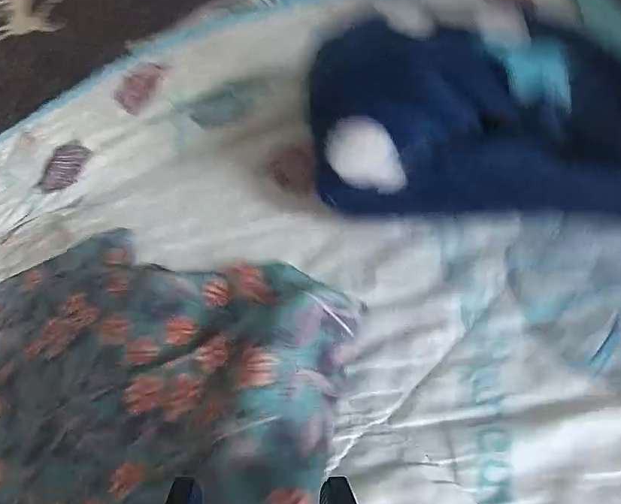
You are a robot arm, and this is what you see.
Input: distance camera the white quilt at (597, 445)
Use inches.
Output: 5.2 in.
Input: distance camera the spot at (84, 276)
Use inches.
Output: 10.9 in.
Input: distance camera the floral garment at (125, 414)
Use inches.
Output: 7.1 in.
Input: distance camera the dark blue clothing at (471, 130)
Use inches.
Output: 9.0 in.
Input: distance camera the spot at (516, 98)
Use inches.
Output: 8.3 in.
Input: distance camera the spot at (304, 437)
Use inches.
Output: 5.8 in.
